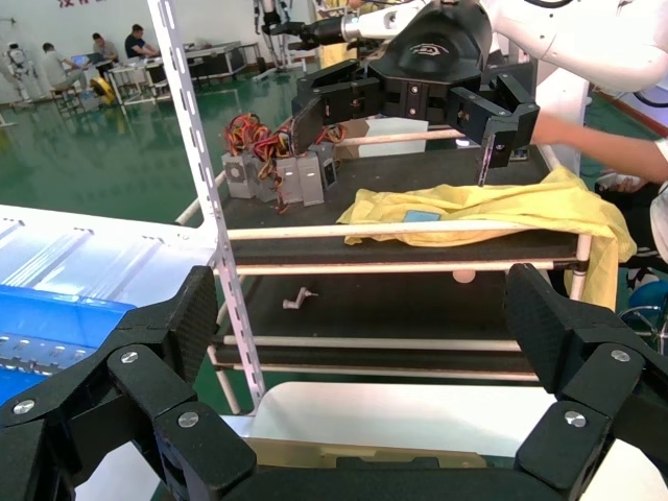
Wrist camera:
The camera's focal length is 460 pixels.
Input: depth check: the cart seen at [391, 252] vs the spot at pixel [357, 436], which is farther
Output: cart seen at [391, 252]
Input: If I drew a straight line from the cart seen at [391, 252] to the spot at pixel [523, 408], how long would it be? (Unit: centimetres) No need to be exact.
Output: 54
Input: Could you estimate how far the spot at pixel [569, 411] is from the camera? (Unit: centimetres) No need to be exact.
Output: 9
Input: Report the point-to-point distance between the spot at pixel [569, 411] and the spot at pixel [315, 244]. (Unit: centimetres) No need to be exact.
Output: 118
